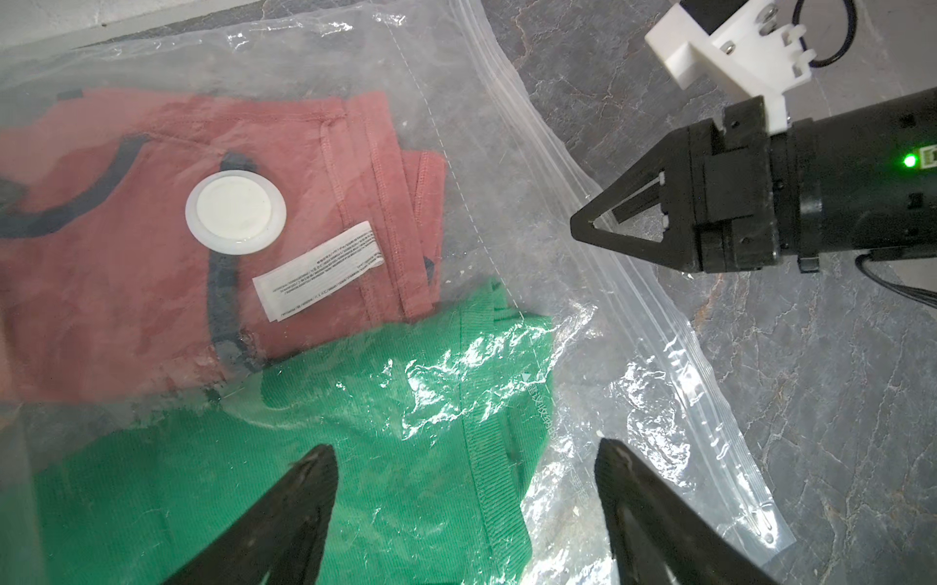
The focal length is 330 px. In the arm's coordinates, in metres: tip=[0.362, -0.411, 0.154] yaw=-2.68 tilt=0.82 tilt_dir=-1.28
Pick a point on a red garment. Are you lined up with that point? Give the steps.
Red garment: at (126, 263)
Spot straight below the gripper: (434, 432)
Offset right in the image: about -0.201 m
Offset up in the image: about 0.098 m
Image right, in the arm's axes = (cos(yaw), sin(yaw)) = (cos(-2.68), sin(-2.68)) = (-0.895, -0.445)
Image up, in the arm's axes = (-sin(yaw), cos(yaw)) = (0.445, -0.895)
Move = offset right * image right + offset up * image up = -0.201 * (-0.895, -0.445) + 0.098 * (0.445, -0.895) = (0.224, 0.002) m
Goal = tip + move = (0.362, -0.411) + (0.224, 0.002) = (0.586, -0.409) m
Distance to move = sqrt(0.224^2 + 0.002^2) = 0.224 m
Lined up (within 0.02 m)? 0.224 >= 0.02, so no
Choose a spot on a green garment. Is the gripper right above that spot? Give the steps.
Green garment: at (355, 431)
Spot straight below the gripper: (434, 432)
Offset right in the image: about -0.048 m
Offset up in the image: about 0.002 m
Image right, in the arm's axes = (cos(yaw), sin(yaw)) = (cos(-2.68), sin(-2.68)) = (-0.895, -0.445)
Image up, in the arm's axes = (-sin(yaw), cos(yaw)) = (0.445, -0.895)
Move = offset right * image right + offset up * image up = -0.048 * (-0.895, -0.445) + 0.002 * (0.445, -0.895) = (0.044, 0.020) m
Goal = tip + move = (0.362, -0.411) + (0.044, 0.020) = (0.406, -0.391) m
Distance to move = sqrt(0.044^2 + 0.020^2) = 0.048 m
Lined up (within 0.02 m)? 0.048 >= 0.02, so no
